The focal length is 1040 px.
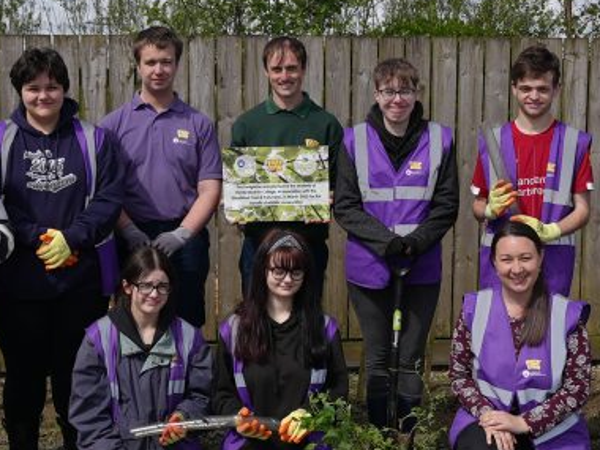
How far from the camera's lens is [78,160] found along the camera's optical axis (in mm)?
4225

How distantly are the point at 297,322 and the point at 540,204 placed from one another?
119 centimetres

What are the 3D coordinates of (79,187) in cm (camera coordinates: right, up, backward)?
(-90, 16, -423)

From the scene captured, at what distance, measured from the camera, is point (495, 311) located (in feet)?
13.0

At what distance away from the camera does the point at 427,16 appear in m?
8.73

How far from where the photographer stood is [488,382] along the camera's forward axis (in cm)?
398

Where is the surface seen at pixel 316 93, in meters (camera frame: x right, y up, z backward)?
(0.10, 0.77, -6.13)

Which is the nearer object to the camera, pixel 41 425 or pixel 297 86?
pixel 297 86

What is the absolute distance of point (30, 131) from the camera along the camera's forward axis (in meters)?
4.19

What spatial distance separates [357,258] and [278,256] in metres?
0.56

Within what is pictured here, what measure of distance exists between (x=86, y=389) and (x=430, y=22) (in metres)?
4.37

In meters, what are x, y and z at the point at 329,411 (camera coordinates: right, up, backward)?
(0.10, -0.68, -3.78)

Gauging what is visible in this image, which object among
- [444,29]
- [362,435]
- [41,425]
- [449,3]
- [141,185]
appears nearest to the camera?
[362,435]

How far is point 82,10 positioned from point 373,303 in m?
4.43

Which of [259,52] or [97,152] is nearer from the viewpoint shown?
[97,152]

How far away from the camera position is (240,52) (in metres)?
6.05

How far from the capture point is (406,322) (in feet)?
14.8

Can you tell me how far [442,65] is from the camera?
20.2 ft

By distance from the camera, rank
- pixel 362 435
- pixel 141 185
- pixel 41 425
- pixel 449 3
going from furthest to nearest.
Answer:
pixel 449 3 > pixel 41 425 > pixel 141 185 > pixel 362 435

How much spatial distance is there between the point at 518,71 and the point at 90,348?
2.08 m

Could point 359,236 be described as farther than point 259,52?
No

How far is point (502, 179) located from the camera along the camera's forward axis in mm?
4492

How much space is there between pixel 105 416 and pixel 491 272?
1710 mm
